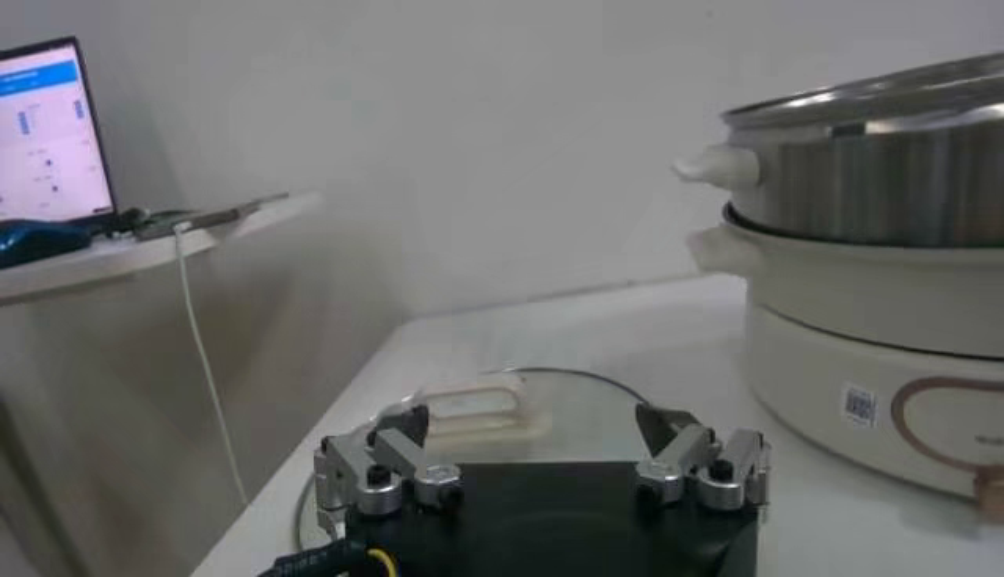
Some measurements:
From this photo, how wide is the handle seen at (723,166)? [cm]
2.8 cm
